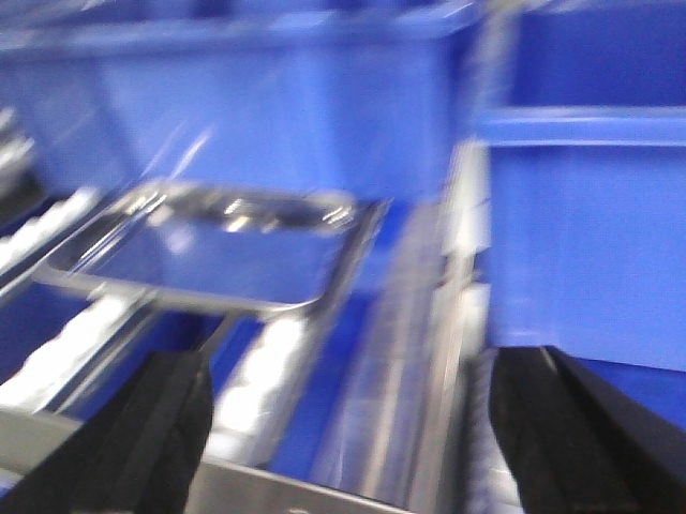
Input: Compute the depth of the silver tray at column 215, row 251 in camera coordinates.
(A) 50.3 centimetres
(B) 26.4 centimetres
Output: A
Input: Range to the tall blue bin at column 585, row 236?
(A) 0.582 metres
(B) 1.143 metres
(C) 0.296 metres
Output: C
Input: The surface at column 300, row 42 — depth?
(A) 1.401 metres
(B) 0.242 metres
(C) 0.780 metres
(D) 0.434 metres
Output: D
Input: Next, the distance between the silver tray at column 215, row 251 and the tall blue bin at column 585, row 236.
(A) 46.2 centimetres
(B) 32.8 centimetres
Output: B
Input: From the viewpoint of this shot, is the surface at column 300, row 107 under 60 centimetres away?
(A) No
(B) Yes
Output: B
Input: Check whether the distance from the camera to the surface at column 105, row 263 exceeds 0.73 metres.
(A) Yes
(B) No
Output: B
